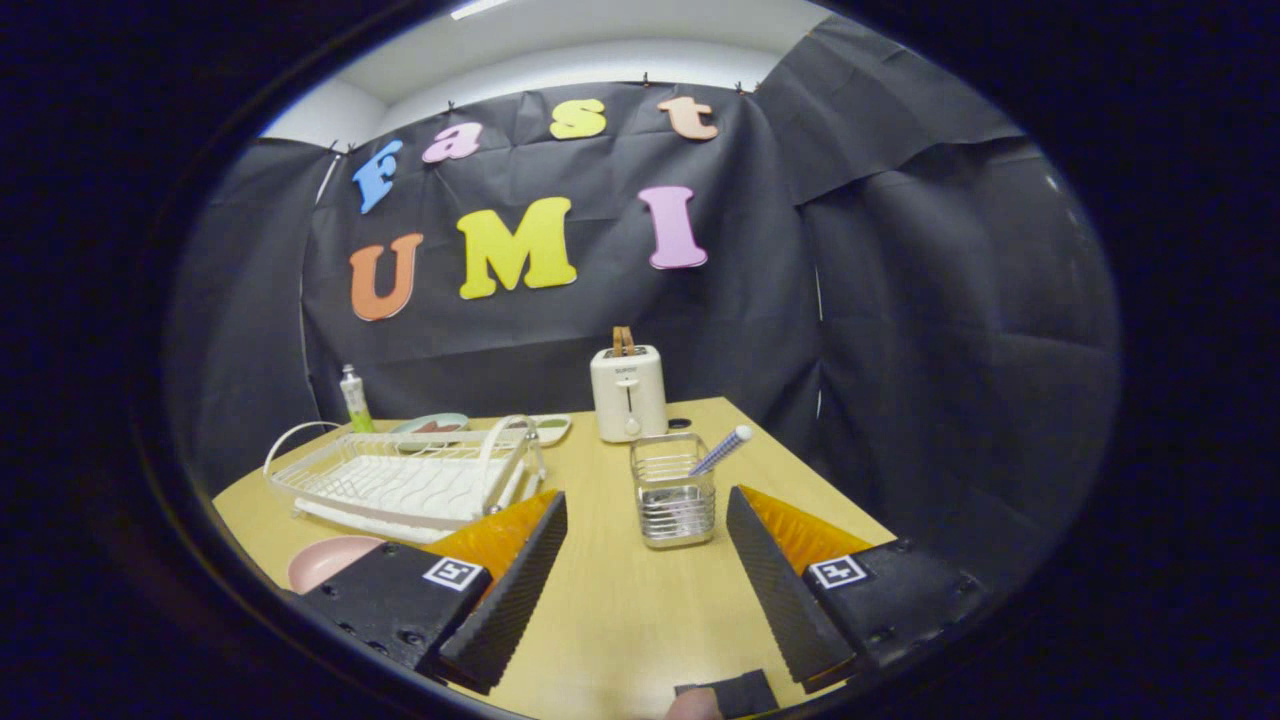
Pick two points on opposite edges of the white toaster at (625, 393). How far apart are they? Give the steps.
Real size ≈ 11.6 cm
Opposite edges: (594, 397), (664, 389)
Apparent size = √((664 - 594)² + (397 - 389)²) = 70 px
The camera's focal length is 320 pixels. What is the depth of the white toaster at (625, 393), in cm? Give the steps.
Distance = focal length × real size / apparent size = 320 × 11.6 / 70 = 53.0 cm
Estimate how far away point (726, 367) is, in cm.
89.2
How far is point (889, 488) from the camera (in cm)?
58.1
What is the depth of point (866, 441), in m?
0.691
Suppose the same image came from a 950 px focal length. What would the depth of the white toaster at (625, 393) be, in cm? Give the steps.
Distance = focal length × real size / apparent size = 950 × 11.6 / 70 = 157.4 cm
